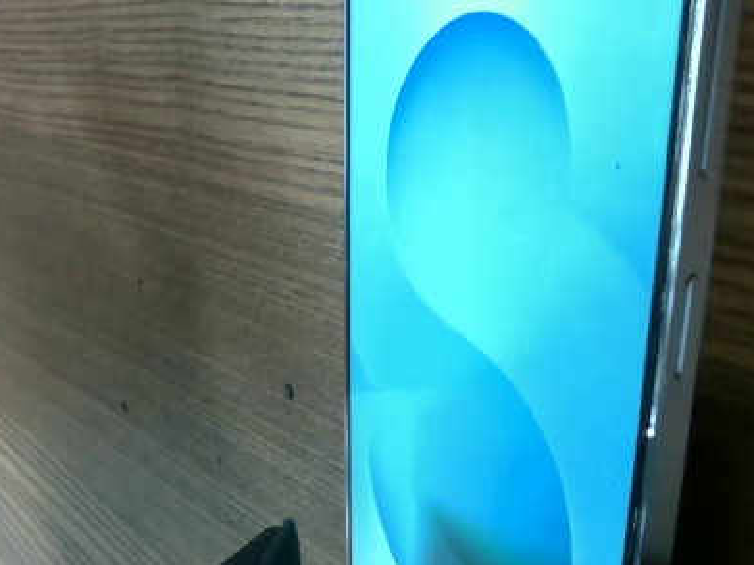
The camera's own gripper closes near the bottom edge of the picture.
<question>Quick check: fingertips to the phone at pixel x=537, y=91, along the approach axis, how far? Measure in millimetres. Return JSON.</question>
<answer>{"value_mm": 5}</answer>
